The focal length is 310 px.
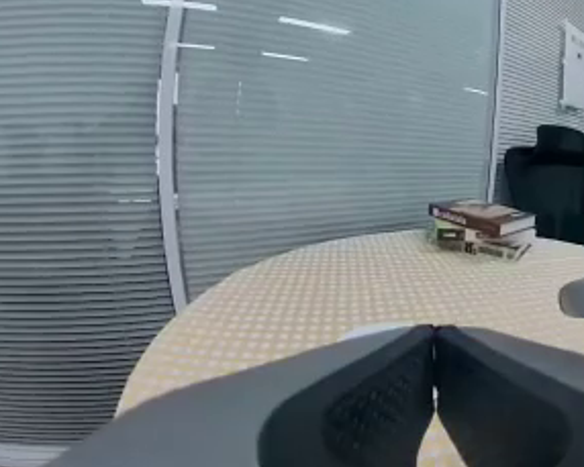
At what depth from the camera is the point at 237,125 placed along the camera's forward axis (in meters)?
0.771

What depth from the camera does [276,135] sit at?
798 millimetres

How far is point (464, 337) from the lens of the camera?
8.8 centimetres

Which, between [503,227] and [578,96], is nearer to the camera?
[503,227]

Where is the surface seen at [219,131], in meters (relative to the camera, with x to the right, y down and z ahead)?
(-0.186, -0.241, 0.768)

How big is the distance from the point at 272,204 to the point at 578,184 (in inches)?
49.50

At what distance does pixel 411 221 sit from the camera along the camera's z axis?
3.194 feet

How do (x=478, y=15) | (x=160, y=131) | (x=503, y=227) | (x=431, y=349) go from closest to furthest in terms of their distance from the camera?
(x=431, y=349) < (x=503, y=227) < (x=160, y=131) < (x=478, y=15)

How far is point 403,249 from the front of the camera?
70.1 centimetres

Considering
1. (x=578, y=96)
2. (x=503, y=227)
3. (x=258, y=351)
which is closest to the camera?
(x=258, y=351)

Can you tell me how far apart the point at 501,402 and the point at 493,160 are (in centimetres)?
118.9

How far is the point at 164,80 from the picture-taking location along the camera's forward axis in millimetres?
697

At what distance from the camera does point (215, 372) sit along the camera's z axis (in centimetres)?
38.0

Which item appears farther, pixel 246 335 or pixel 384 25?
pixel 384 25

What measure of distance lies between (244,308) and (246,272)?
13.7cm

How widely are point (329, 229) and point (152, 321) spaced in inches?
21.31

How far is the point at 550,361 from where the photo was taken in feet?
0.192

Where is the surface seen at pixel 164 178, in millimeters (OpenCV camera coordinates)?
(-306, -121, 764)

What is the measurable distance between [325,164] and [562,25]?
1413 mm

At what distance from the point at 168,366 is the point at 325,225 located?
1.955ft

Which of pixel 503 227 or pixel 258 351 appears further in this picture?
pixel 503 227

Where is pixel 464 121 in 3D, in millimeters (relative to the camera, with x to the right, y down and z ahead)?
(586, -395, 912)

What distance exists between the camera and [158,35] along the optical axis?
2.185 ft
